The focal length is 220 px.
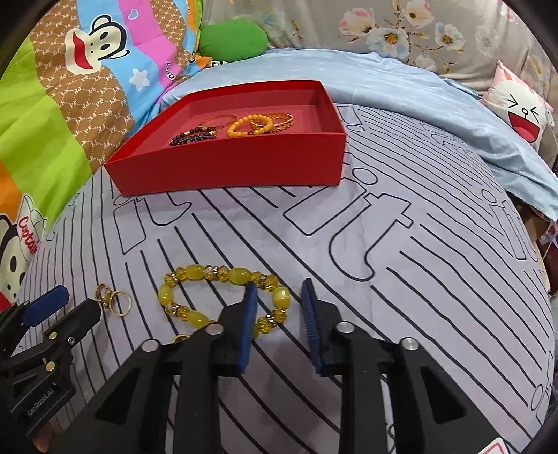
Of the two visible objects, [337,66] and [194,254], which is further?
[337,66]

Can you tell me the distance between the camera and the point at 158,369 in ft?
0.178

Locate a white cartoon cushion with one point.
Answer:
[523,112]

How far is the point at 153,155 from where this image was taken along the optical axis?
158mm

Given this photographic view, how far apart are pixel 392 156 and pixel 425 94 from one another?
1.190 feet

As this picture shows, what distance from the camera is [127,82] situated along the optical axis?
11.24 inches

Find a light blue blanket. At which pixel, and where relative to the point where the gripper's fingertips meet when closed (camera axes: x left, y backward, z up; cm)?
(401, 91), offset (-26.2, -20.6, 34.7)

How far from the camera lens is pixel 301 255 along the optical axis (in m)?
0.142

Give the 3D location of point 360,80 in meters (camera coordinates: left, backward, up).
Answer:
(-0.181, -0.370, 0.348)

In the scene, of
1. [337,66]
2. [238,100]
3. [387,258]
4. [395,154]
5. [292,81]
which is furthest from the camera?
[337,66]

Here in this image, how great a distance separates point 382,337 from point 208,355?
0.094 metres

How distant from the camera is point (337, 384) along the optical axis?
0.091 meters

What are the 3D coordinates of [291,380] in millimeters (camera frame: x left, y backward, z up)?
(-6, -95, -76)

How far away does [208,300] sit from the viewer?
0.127 meters

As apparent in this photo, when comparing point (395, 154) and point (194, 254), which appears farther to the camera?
point (395, 154)

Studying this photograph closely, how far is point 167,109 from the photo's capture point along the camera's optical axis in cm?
26.1

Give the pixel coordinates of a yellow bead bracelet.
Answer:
[195,272]

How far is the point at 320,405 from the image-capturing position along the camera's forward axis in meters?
0.084

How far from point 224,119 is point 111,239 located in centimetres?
25.0

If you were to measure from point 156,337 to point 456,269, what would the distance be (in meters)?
0.214
